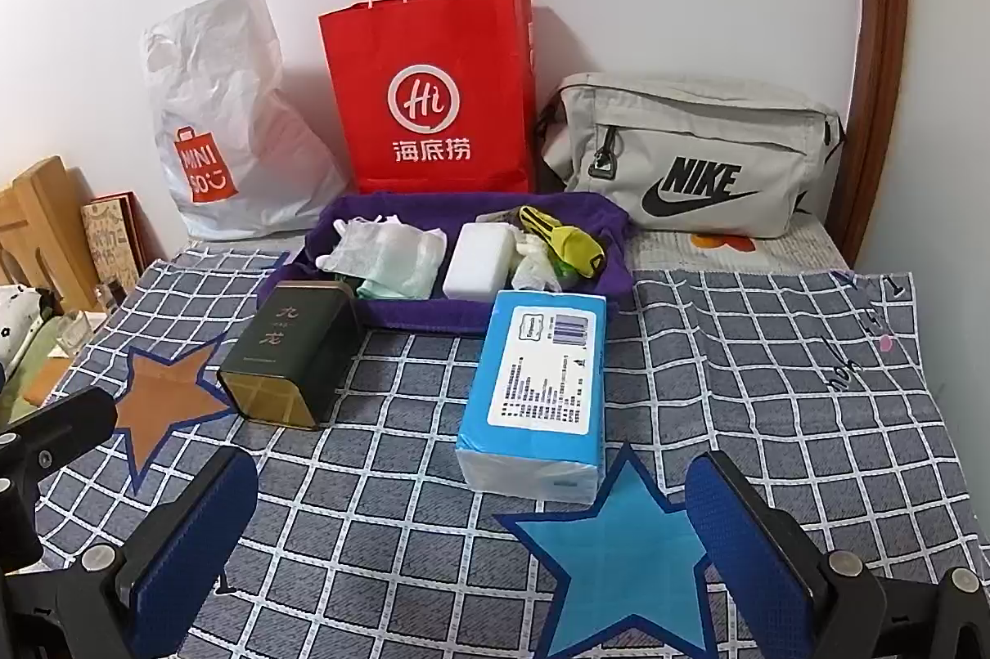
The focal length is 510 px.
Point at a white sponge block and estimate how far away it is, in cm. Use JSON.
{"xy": [483, 254], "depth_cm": 47.8}
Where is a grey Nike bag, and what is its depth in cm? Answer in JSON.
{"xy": [687, 154], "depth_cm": 51.2}
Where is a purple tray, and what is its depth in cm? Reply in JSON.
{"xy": [591, 213], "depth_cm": 55.9}
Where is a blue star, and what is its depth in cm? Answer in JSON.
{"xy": [627, 560], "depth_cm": 27.9}
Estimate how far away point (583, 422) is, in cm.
30.6
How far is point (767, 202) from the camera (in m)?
0.517
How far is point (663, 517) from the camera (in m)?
0.298
